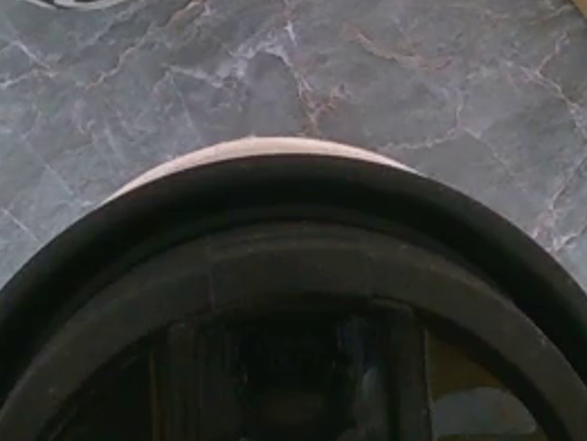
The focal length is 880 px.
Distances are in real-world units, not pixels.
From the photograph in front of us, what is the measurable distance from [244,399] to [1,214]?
17.7 cm

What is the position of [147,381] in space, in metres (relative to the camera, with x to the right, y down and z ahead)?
(-0.014, 0.016, 0.087)

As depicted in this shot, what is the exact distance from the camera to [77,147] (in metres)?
0.244

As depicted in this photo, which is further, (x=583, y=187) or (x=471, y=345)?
(x=583, y=187)

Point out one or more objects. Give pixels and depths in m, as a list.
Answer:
- black lid [297, 327]: 0.088 m

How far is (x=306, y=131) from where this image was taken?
239 millimetres

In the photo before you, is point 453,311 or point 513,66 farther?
point 513,66

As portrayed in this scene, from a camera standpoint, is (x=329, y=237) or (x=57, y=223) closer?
(x=329, y=237)

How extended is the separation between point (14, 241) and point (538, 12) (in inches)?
6.18

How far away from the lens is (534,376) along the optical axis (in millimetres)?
87

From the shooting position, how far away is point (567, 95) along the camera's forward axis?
9.20 inches

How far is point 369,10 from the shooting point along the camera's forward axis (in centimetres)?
23.8

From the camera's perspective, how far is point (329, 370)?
0.089 m

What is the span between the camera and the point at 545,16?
0.768 feet

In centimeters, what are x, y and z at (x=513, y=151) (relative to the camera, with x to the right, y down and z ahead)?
(5.9, -1.9, 23.5)

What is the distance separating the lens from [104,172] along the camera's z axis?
244 mm

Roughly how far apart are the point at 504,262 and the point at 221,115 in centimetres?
15.1

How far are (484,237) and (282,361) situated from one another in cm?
2.8
